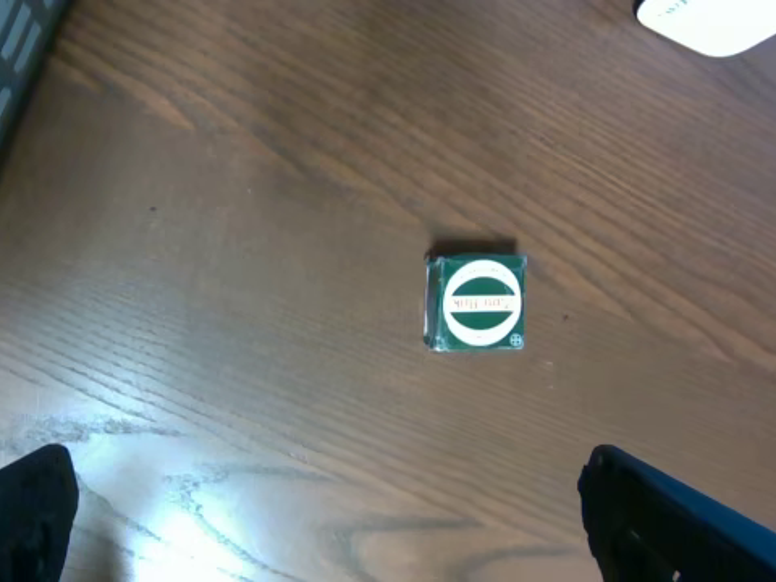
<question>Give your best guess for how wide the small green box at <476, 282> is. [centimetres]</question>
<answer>About 6.7 centimetres.</answer>
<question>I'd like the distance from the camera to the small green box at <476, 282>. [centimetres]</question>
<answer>About 34.2 centimetres.</answer>
